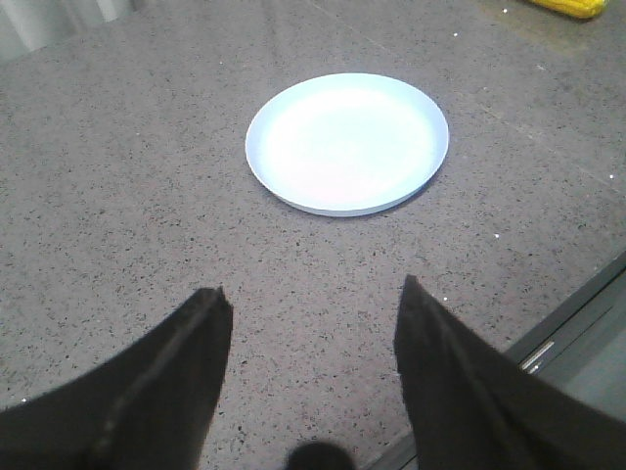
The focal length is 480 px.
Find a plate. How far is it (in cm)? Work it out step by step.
Pixel: (342, 144)
Edges: (245, 144), (447, 144)
Size in pixels = 447 - 245 = 202 px
Real size ≈ 18.1 cm
Depth = focal length * real size / size in pixels = 480 * 18.1 / 202 = 43.0 cm
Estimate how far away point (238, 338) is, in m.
0.339
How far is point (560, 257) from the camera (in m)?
0.357
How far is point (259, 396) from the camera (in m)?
0.313
